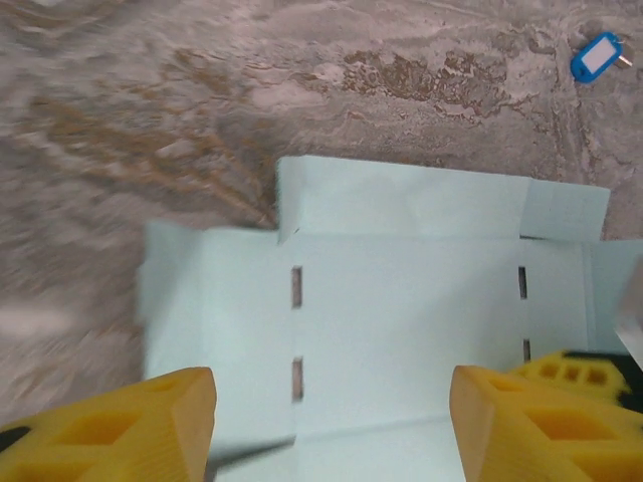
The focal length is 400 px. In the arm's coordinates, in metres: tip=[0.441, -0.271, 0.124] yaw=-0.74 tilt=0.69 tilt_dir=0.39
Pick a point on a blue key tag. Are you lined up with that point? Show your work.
Blue key tag: pixel (597, 55)
Where the gripper would land if it went straight down: (260, 347)
Error right in the image ≈ 0.238 m
Error up in the image ≈ 0.202 m
Image right, in the arm's axes = (cos(yaw), sin(yaw)) = (cos(-0.74), sin(-0.74)) = (0.738, -0.674)
Image up, in the arm's axes = (-sin(yaw), cos(yaw)) = (0.674, 0.738)
Move = error right × image right + error up × image up = 0.238 × (0.738, -0.674) + 0.202 × (0.674, 0.738) = (0.312, -0.011) m
New position = tip + move = (0.441, -0.271) + (0.312, -0.011) = (0.753, -0.282) m
Distance to move = √(0.312² + (-0.011)²) = 0.312 m
Lined up (within 0.02 m)? 0.312 ≥ 0.02, so no
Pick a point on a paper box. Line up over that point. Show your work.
Paper box: pixel (402, 311)
Where the gripper would land if it went straight down: (260, 347)
Error right in the image ≈ 0.078 m
Error up in the image ≈ 0.017 m
Image right, in the arm's axes = (cos(yaw), sin(yaw)) = (cos(-0.74), sin(-0.74)) = (0.738, -0.674)
Image up, in the arm's axes = (-sin(yaw), cos(yaw)) = (0.674, 0.738)
Move = error right × image right + error up × image up = 0.078 × (0.738, -0.674) + 0.017 × (0.674, 0.738) = (0.069, -0.040) m
New position = tip + move = (0.441, -0.271) + (0.069, -0.040) = (0.510, -0.311) m
Distance to move = √(0.069² + (-0.040)²) = 0.080 m
Lined up already (within 0.02 m)? 0.080 ≥ 0.02, so no
